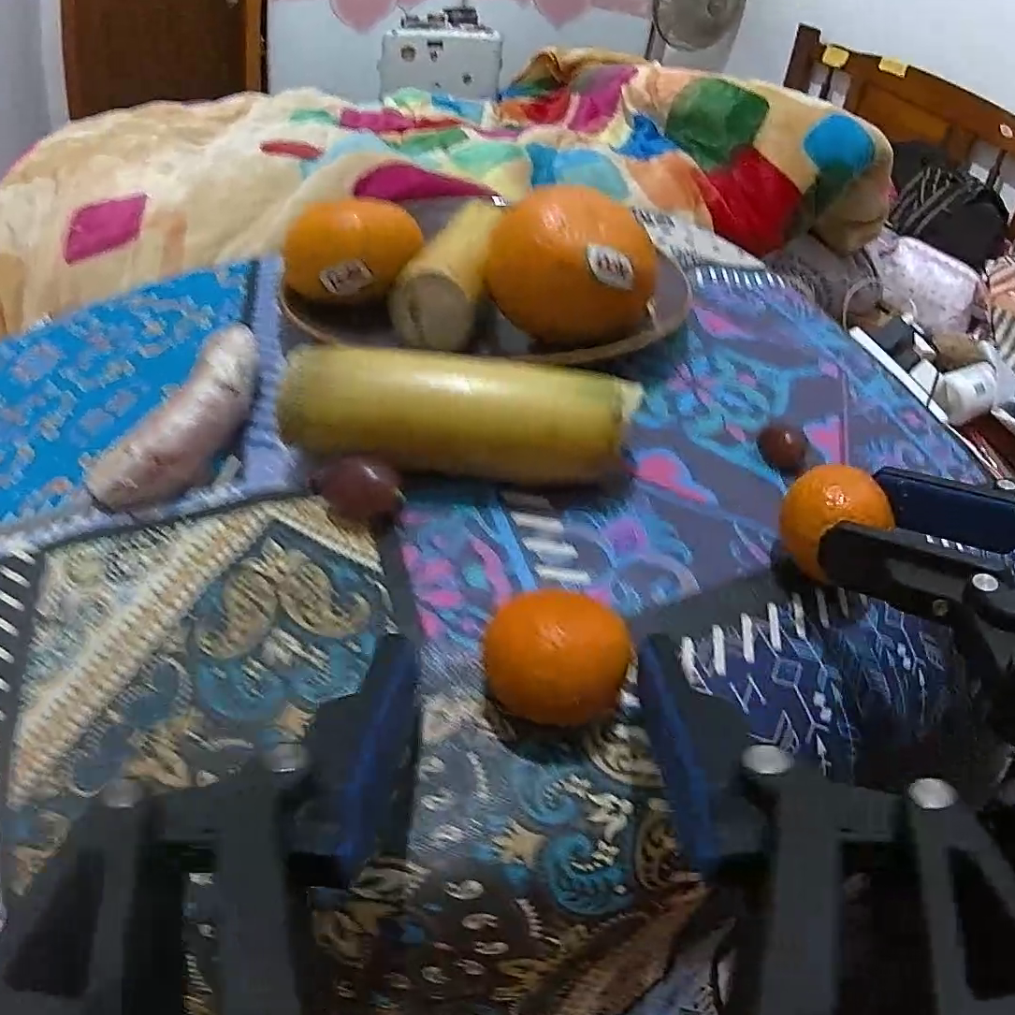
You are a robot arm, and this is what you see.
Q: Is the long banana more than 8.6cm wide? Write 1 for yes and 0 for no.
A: 0
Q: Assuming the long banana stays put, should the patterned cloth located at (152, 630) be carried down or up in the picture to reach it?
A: up
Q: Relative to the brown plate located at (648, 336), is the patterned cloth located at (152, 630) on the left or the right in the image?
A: left
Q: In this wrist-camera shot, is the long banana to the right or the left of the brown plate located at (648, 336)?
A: left
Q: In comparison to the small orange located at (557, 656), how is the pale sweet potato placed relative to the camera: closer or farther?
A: farther
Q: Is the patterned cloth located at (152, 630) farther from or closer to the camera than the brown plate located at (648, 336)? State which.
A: closer
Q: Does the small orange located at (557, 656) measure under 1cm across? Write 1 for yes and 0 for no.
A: 0
